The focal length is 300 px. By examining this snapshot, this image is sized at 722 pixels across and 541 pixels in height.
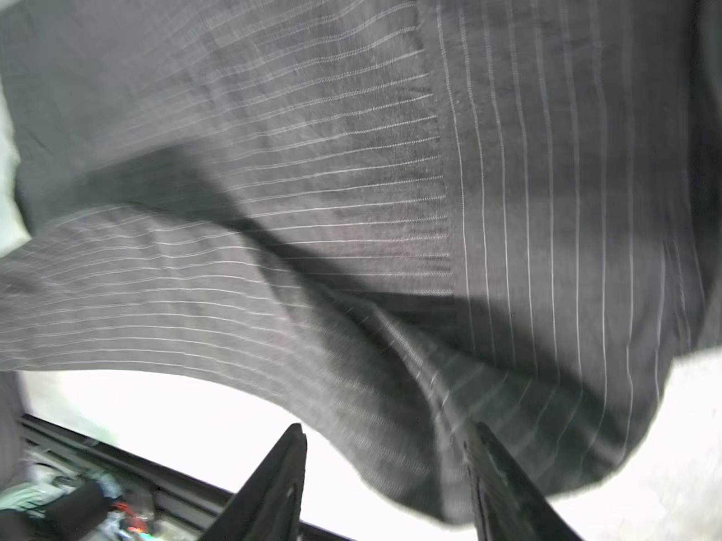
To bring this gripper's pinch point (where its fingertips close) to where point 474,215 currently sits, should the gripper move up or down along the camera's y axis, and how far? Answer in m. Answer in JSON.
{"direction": "up", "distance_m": 0.081}

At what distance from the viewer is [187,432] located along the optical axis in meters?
0.371

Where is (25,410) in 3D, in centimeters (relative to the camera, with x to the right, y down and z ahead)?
(-60.4, 23.7, 60.4)

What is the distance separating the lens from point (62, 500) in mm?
428

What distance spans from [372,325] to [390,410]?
55 mm

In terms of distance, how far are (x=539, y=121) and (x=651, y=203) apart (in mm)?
68

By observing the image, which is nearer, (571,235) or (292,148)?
(571,235)

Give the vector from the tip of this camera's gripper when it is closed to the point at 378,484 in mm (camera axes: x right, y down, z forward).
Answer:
(4, 55, 65)

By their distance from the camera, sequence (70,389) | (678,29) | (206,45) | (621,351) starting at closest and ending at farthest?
(678,29) < (621,351) < (206,45) < (70,389)

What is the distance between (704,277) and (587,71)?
0.362 feet

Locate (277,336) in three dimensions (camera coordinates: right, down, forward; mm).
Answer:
(-59, 45, 228)

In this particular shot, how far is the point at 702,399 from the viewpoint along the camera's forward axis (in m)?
0.144

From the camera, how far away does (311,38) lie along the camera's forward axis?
215 mm

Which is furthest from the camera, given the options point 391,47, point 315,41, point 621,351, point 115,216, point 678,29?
point 115,216

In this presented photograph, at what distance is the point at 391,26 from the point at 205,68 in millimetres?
169

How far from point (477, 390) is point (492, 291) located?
59 mm

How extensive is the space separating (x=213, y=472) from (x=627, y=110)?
468 mm

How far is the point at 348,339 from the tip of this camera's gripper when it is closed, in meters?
0.103

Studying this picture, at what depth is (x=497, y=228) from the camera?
0.177 metres

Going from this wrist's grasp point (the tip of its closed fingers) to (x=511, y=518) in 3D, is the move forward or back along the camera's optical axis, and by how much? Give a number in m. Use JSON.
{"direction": "back", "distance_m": 0.034}

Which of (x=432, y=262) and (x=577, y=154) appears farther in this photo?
(x=432, y=262)

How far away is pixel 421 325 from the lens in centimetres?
20.9

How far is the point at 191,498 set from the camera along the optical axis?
387 mm

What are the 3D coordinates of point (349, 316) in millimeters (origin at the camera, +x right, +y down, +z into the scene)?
(-7, 30, 215)

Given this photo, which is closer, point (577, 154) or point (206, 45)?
point (577, 154)

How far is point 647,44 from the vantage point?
0.424 ft

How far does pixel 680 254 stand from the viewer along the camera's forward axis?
0.138m
